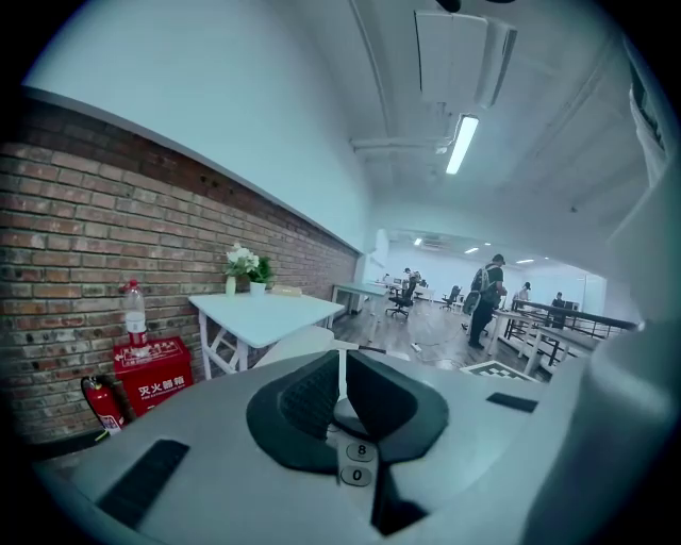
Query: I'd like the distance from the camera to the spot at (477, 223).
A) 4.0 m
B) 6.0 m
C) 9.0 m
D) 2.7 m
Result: D)
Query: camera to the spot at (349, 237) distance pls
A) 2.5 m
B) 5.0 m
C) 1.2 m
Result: A)
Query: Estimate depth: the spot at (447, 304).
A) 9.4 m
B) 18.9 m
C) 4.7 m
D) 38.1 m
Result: C)
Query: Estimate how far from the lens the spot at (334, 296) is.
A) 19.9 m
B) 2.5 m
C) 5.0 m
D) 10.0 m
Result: B)
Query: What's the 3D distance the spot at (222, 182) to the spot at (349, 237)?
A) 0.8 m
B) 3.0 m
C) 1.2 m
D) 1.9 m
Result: D)
